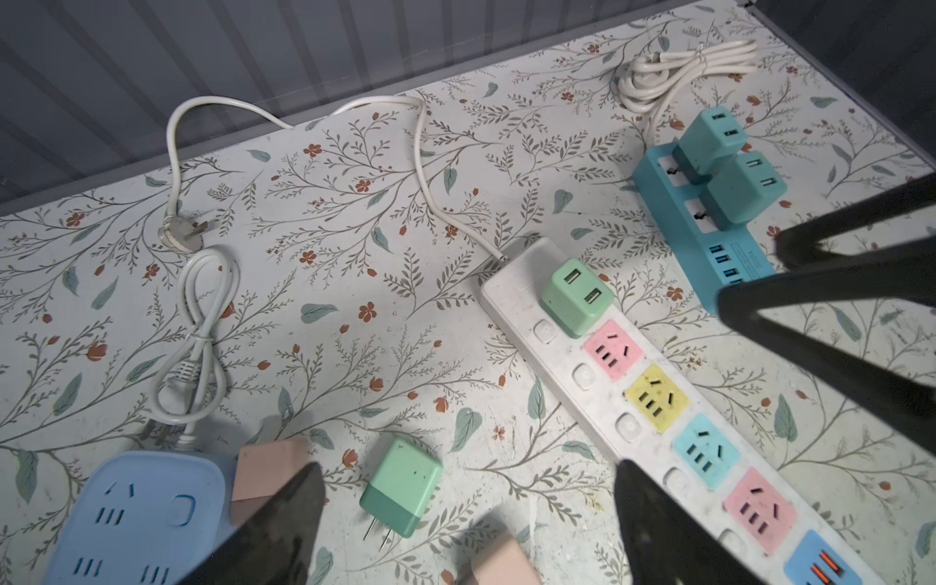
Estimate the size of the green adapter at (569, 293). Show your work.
Physical size: about 3.9 cm
Opposite edges: (552, 275), (596, 320)
Size in pixels = sqrt((596 - 552)^2 + (320 - 275)^2) = 63 px
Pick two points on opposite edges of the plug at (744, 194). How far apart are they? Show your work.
Physical size: about 4.5 cm
Opposite edges: (723, 166), (758, 214)
Size in pixels = sqrt((758 - 723)^2 + (214 - 166)^2) = 59 px
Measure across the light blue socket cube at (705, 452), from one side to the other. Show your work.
Physical size: about 3.2 cm
Opposite edges: (690, 466), (724, 436)
Size in pixels = sqrt((724 - 690)^2 + (466 - 436)^2) = 45 px
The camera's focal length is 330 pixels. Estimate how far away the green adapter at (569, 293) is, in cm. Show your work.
Depth = focal length * physical size / size in pixels = 330 * 3.9 / 63 = 20.4 cm
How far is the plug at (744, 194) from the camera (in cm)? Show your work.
Depth = focal length * physical size / size in pixels = 330 * 4.5 / 59 = 25.2 cm
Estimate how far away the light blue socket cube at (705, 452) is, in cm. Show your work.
Depth = focal length * physical size / size in pixels = 330 * 3.2 / 45 = 23.5 cm
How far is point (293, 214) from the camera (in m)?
0.331
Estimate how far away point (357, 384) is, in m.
0.270
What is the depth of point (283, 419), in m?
0.261
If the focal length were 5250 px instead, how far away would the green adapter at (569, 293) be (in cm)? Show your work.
Depth = focal length * physical size / size in pixels = 5250 * 3.9 / 63 = 325.0 cm
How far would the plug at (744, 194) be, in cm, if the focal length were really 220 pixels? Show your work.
Depth = focal length * physical size / size in pixels = 220 * 4.5 / 59 = 16.8 cm
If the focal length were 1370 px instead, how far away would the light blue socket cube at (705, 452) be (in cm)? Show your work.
Depth = focal length * physical size / size in pixels = 1370 * 3.2 / 45 = 97.4 cm
